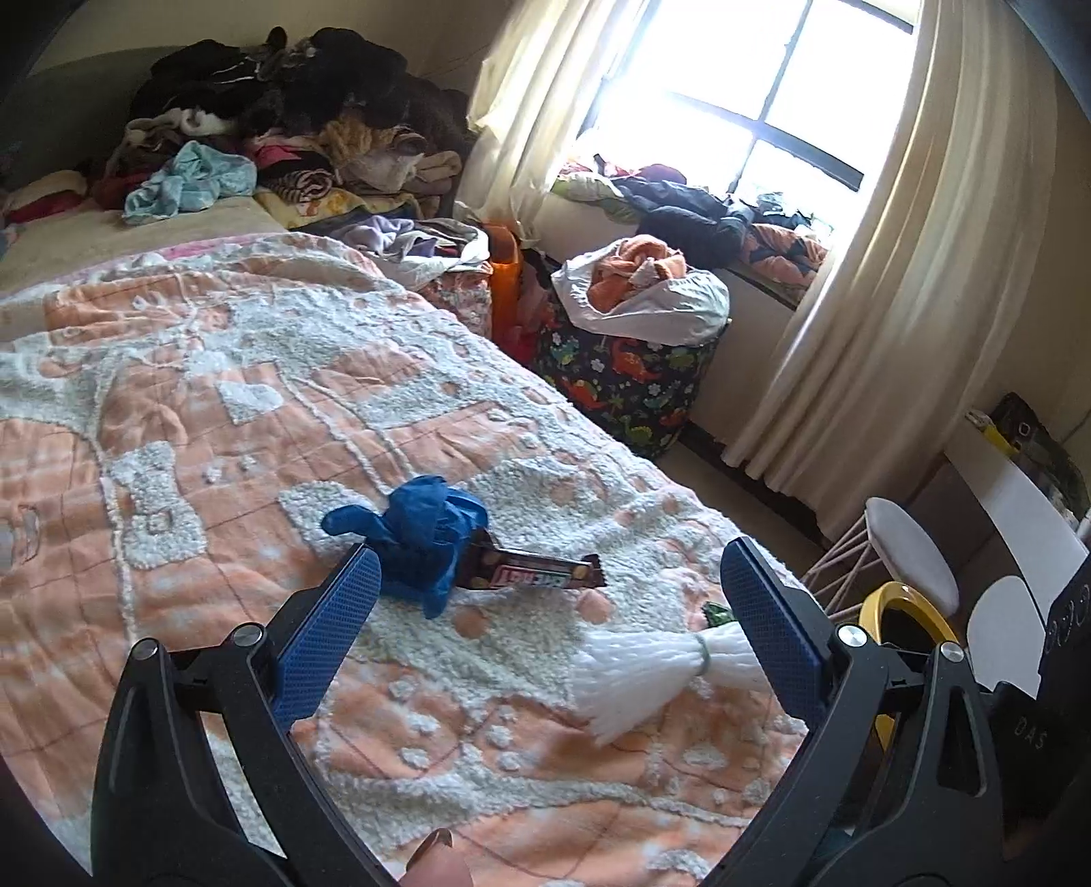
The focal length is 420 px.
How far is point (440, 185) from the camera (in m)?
1.433
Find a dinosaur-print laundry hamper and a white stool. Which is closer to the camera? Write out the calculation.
Dinosaur-print laundry hamper: pixel (638, 389), depth ~ 109.2 cm
White stool: pixel (888, 537), depth ~ 61.7 cm
Comparison: 61.7 < 109.2
Answer: white stool
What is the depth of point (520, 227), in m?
1.509
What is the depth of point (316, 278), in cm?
43.3
